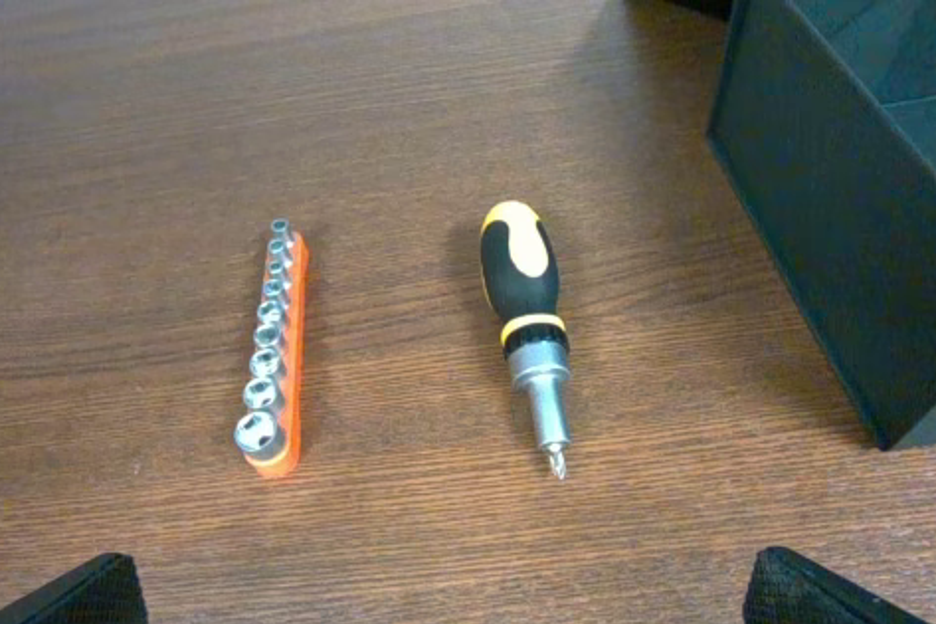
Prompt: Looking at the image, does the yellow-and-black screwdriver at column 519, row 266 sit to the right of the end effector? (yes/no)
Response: Yes.

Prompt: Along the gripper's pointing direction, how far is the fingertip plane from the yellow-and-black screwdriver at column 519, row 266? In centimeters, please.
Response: About 16.8 centimeters.

